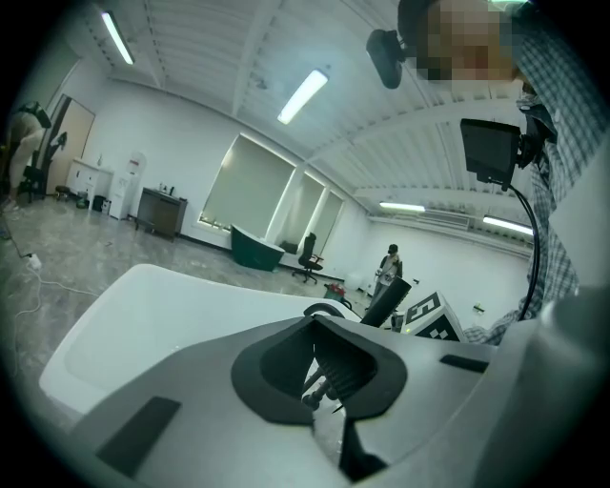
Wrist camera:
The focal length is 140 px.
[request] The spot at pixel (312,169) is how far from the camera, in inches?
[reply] Around 155.4 inches.
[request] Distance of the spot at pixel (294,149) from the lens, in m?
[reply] Looks like 3.224 metres.
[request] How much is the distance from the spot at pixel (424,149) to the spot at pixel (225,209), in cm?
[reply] 423.3 centimetres
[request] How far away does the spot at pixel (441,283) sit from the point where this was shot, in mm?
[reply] Approximately 3067 millimetres.
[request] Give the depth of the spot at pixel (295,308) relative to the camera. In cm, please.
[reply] 108.5 centimetres.
